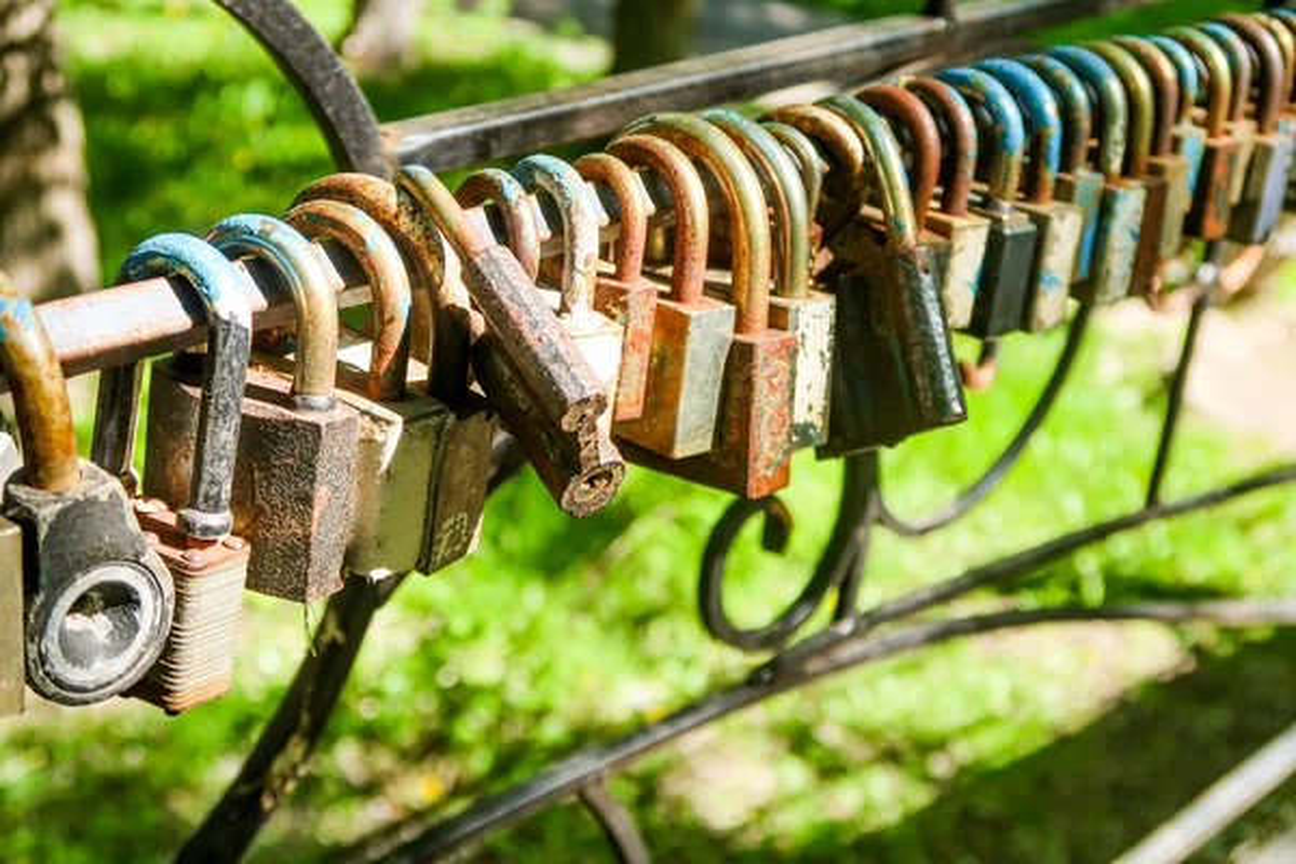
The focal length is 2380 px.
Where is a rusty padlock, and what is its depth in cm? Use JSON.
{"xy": [208, 480], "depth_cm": 60.1}
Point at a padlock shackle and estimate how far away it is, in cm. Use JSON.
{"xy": [214, 370], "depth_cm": 59.9}
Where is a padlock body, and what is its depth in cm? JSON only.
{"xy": [266, 476], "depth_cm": 62.5}
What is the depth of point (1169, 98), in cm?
91.4
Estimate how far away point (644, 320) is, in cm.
70.1
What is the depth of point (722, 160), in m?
0.72
